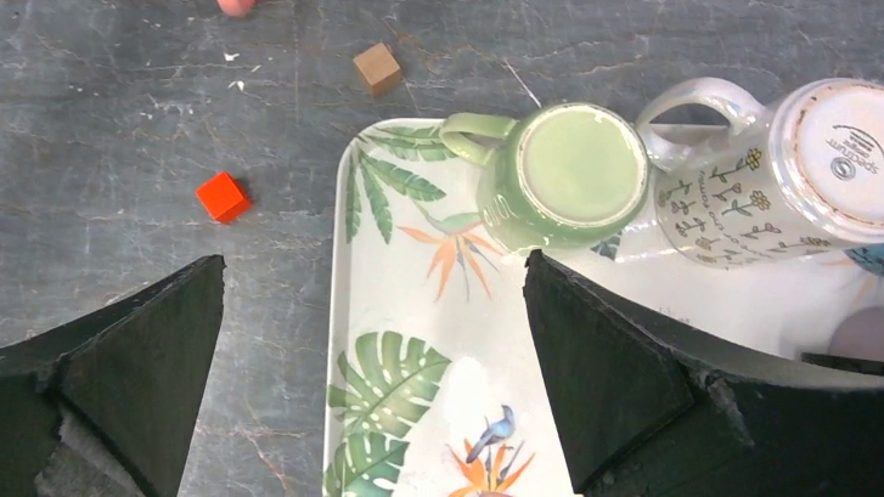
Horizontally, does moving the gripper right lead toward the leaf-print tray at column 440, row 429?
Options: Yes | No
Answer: Yes
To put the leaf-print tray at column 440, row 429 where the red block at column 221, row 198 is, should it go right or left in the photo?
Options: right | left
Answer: left
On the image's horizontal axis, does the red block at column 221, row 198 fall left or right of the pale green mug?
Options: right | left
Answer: left
